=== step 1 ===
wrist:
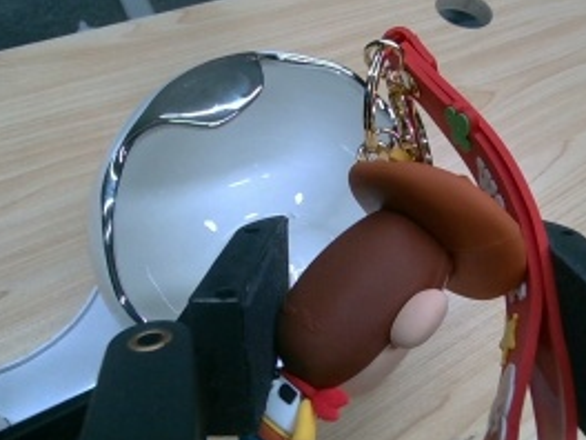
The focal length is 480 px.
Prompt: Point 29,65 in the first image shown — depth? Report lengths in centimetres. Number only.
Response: 34.1

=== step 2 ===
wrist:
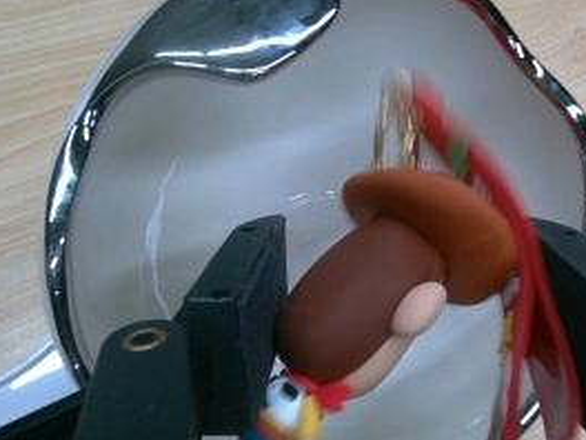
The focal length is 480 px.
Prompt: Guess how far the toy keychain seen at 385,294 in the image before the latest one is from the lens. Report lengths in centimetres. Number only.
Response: 7.7

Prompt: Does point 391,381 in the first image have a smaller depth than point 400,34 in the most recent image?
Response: No

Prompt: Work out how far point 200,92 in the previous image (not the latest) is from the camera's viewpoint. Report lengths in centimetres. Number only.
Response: 16.9

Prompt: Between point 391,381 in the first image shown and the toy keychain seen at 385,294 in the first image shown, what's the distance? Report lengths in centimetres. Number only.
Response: 17.4

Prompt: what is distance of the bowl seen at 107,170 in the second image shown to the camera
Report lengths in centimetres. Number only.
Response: 10.4

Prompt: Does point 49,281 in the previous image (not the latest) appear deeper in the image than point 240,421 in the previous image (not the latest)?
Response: Yes

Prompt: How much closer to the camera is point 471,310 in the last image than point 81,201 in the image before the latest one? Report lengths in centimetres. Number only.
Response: 11.4

